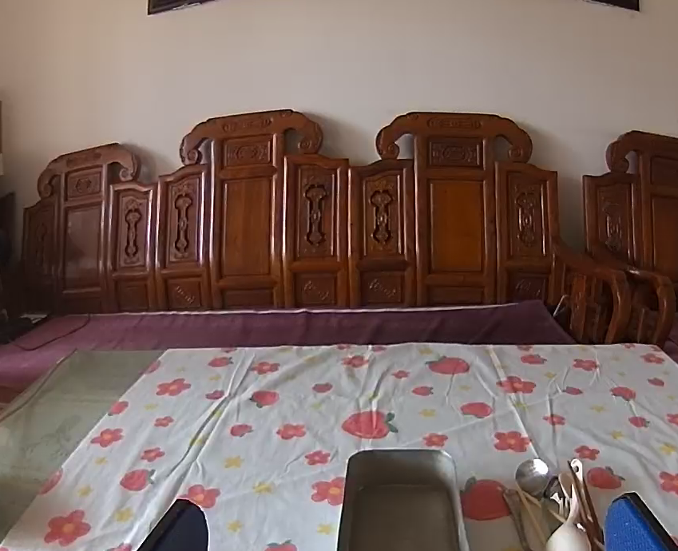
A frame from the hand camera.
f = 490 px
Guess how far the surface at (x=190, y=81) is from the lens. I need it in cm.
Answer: 169.2 cm.
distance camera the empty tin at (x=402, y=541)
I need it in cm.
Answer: 45.9 cm.
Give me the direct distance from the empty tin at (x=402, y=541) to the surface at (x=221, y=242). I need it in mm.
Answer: 1388 mm.
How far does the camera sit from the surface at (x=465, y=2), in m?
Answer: 1.515 m.
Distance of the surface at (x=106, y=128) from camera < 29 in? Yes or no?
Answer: No.
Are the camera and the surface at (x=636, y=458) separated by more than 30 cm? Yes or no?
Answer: Yes.
